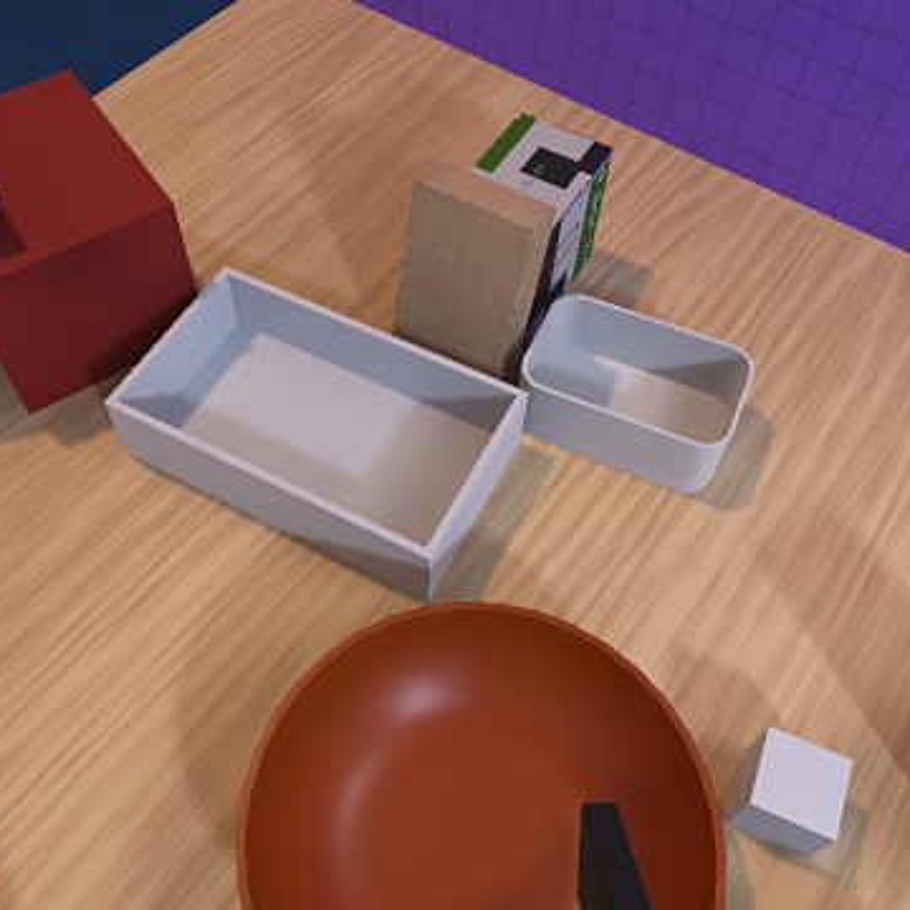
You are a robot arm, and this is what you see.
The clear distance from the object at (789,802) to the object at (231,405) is 5.1in.
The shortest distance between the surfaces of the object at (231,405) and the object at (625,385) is 0.2in.
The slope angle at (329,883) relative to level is 35 degrees.
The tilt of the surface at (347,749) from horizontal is 39 degrees.
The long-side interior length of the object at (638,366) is 3.5in.
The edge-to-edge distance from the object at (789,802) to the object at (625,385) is 4.4in.
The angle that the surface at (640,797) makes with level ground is 45 degrees.
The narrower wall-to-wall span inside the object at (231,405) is 3.2in.
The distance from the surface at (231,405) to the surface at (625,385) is 7.2in.
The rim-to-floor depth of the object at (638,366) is 1.3in.
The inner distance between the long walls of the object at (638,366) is 2.1in.
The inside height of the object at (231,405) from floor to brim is 1.3in.
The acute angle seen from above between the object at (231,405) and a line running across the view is 27 degrees.
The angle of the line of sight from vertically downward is 33 degrees.
